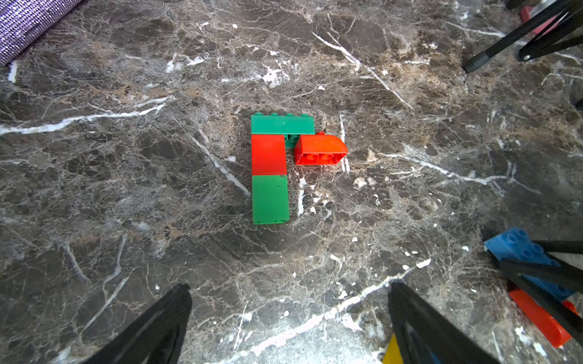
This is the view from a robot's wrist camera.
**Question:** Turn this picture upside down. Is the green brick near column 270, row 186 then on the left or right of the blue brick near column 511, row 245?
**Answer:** right

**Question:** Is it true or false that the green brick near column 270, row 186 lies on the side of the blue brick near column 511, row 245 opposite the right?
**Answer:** true

